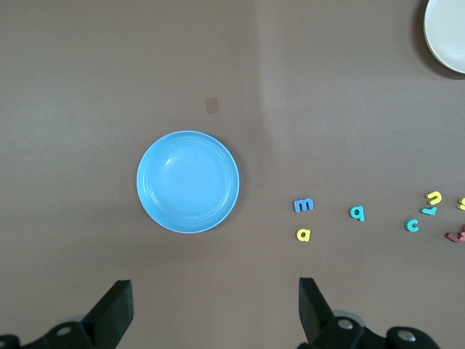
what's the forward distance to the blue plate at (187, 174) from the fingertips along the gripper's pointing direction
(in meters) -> about 0.398 meters
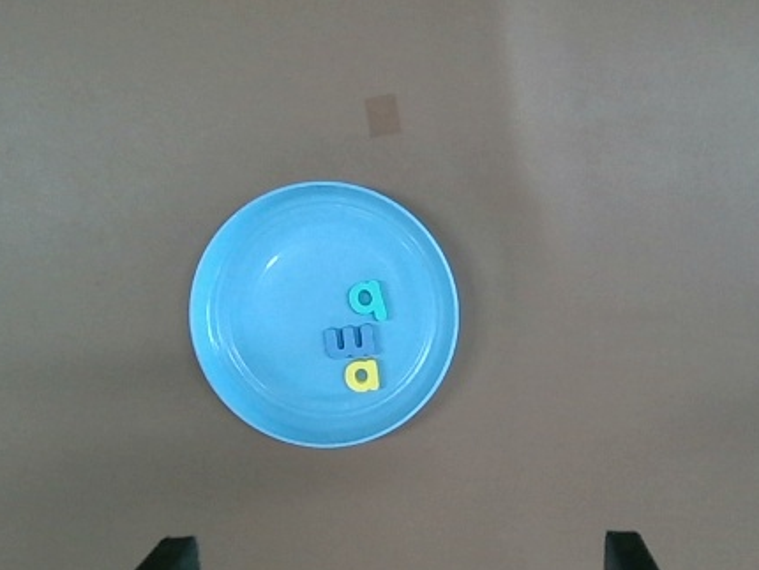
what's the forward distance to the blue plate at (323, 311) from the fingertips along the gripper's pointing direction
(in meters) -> about 0.362 meters
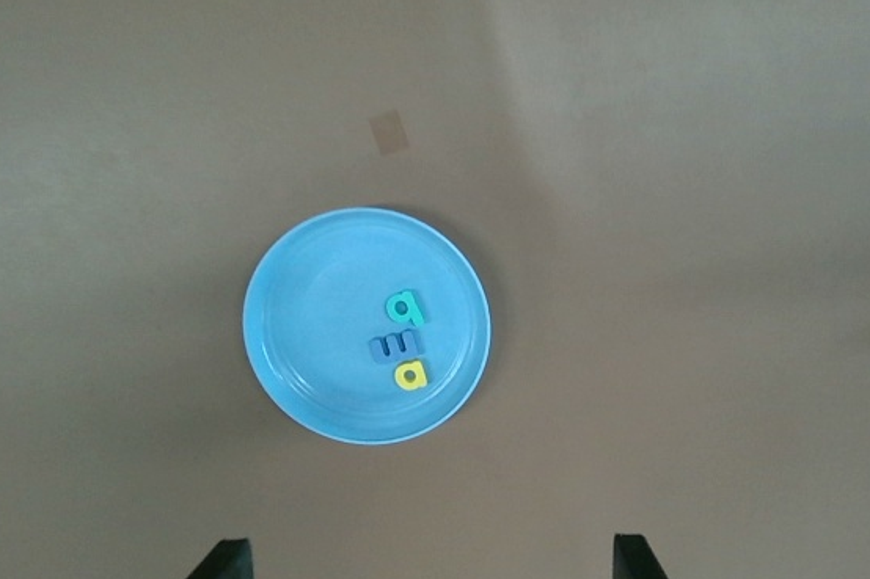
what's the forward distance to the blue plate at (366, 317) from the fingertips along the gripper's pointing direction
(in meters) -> about 0.348 meters
